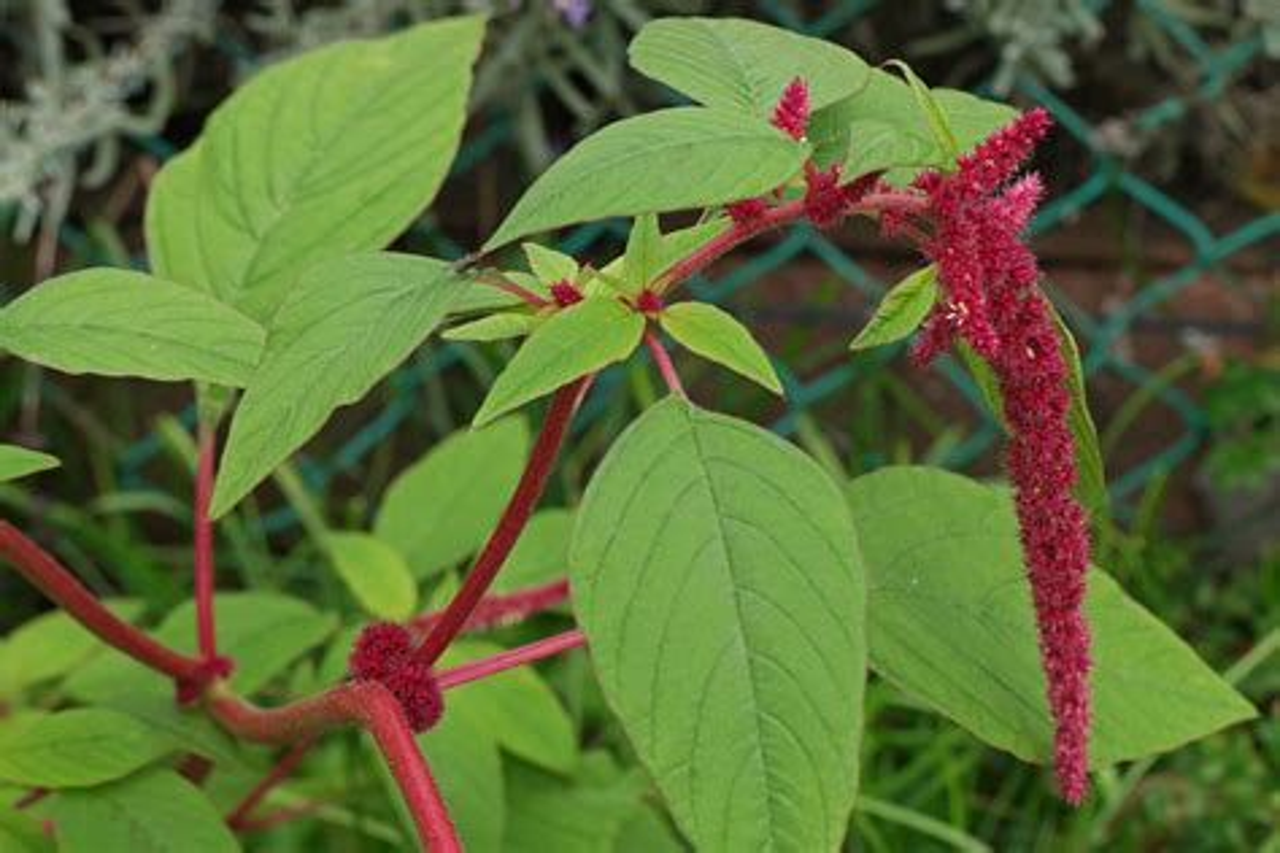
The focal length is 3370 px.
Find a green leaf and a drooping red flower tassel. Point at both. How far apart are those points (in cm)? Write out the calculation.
Green leaf: pixel (995, 641), depth ≈ 104.5 cm
Drooping red flower tassel: pixel (1027, 398), depth ≈ 89.4 cm
Offset in the image plane ≈ 7.4 cm
Depth offset = 104.5 − 89.4 = 15.1 cm
Distance = √(offset in the image plane² + depth offset²) = √(7.4² + 15.1²) = 16.8 cm
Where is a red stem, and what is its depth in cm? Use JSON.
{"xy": [506, 522], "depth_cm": 97.9}
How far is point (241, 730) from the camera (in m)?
1.15
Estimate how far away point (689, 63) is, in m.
0.98
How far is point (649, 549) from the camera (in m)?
0.89
